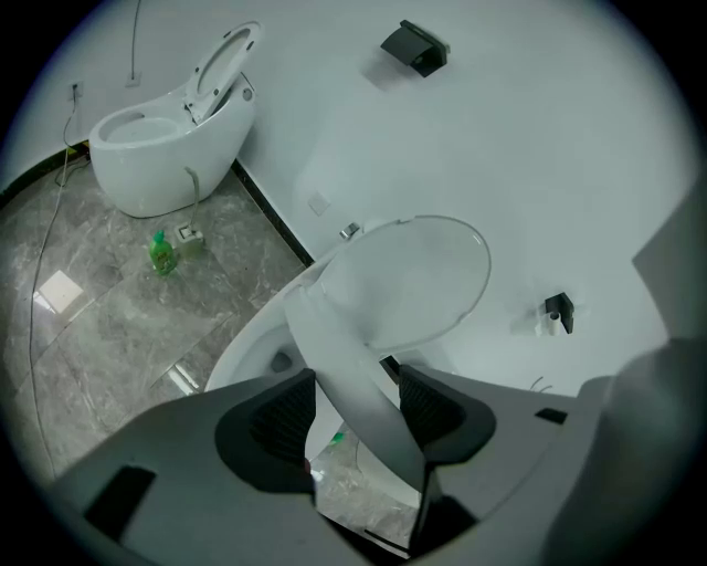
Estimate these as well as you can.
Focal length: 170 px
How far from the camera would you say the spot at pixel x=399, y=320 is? Roughly 44.6cm from the viewpoint.
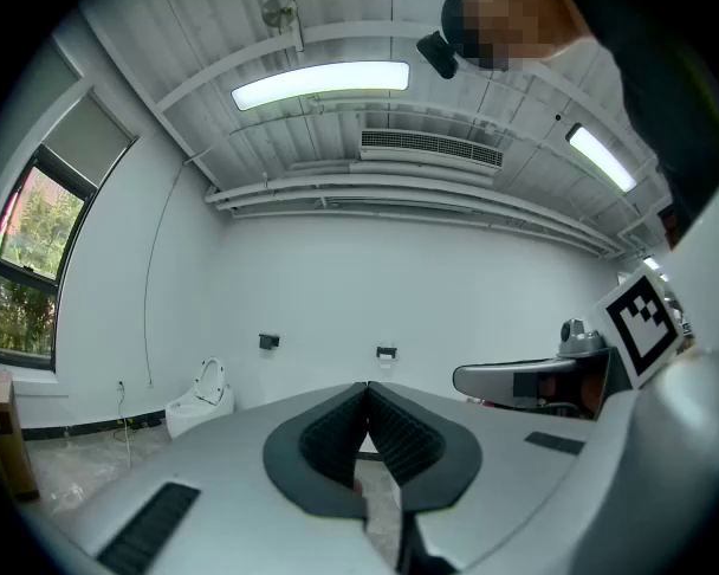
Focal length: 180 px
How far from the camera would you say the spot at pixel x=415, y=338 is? Roughly 154.2cm from the viewpoint.
